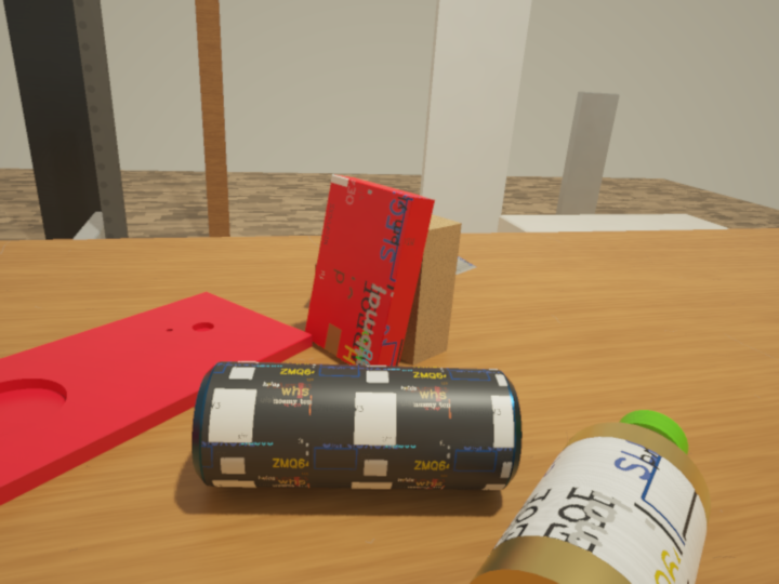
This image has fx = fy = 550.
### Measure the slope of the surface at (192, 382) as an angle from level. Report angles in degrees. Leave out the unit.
0

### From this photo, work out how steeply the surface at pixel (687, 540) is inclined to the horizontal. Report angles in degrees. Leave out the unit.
53

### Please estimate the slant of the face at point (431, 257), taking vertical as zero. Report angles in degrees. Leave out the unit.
0

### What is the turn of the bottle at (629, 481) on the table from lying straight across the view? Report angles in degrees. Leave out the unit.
54

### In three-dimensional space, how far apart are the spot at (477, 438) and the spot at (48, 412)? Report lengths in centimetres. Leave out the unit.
22

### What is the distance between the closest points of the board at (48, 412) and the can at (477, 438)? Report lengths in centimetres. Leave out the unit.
4

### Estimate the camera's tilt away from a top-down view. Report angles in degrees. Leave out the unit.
68

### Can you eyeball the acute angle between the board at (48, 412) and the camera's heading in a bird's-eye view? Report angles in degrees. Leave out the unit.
34

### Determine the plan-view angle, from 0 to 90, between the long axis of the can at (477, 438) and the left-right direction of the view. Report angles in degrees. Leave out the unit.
3

